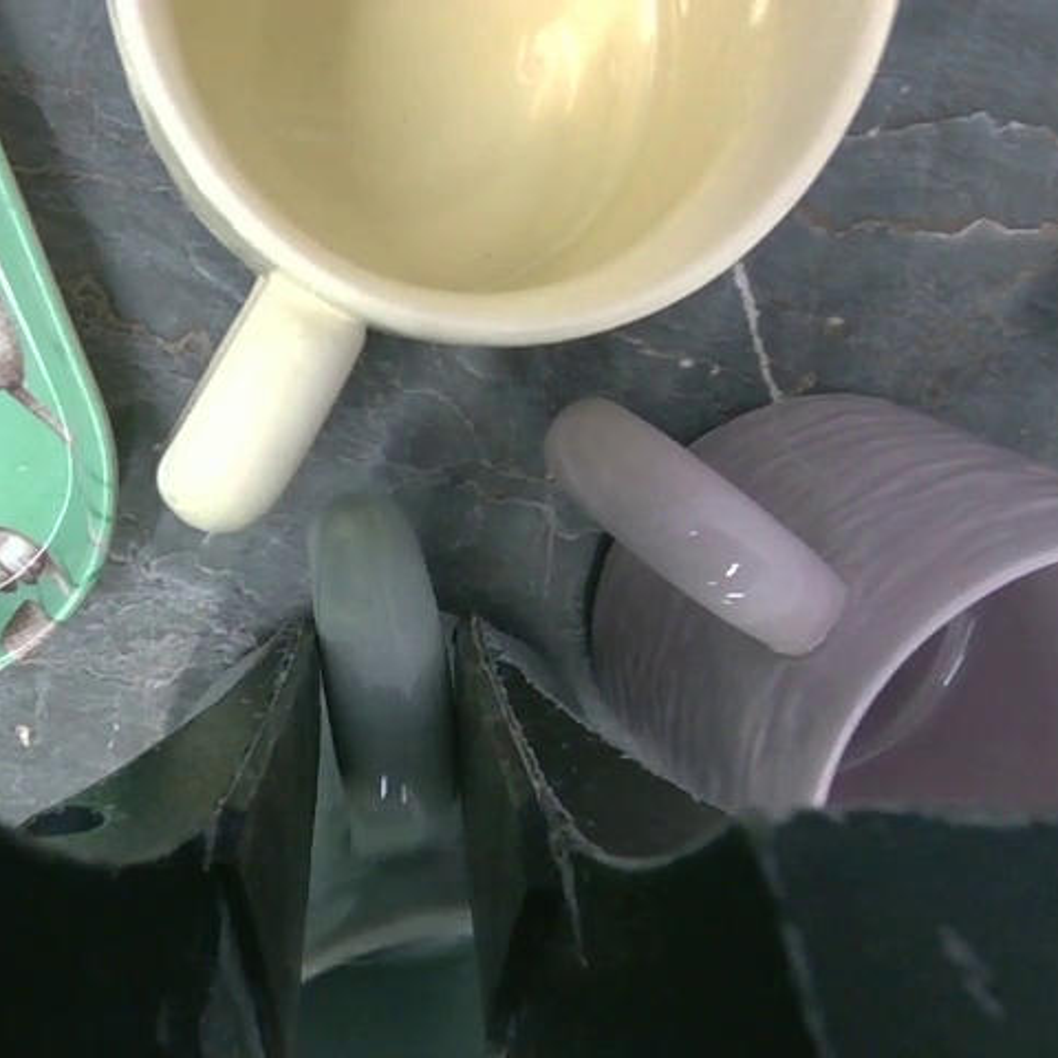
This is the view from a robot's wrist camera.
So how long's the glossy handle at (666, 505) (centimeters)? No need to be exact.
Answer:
6
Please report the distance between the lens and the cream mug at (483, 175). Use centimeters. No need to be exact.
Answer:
19
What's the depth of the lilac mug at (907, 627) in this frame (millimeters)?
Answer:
138
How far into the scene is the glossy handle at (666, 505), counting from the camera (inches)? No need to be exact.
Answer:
6
